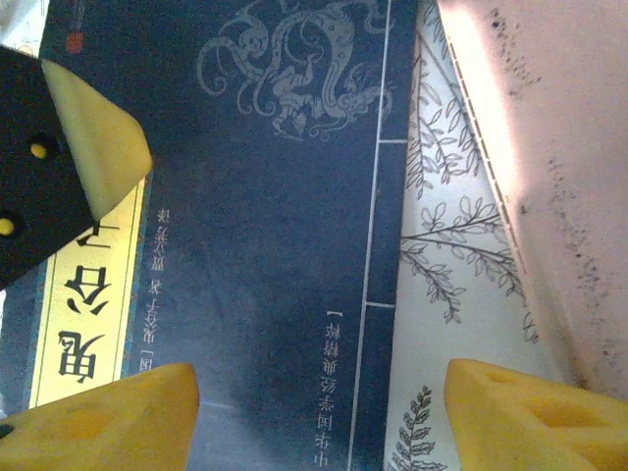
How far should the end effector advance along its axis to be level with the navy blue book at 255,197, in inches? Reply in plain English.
The remaining forward travel before the fingers are even with the navy blue book at 255,197 is 2.1 in.
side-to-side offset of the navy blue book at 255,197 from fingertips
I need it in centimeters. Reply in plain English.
The lateral shift required before the jaws line up with the navy blue book at 255,197 is 2.1 cm left.
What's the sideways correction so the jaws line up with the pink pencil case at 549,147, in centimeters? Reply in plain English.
Taken left-right from the claw, the pink pencil case at 549,147 is located 6.4 cm right.
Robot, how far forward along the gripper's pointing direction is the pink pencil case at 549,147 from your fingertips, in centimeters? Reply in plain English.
Ignoring sideways offset, the pink pencil case at 549,147 is ahead of the fingertips along the gripper's axis by 3.6 cm.
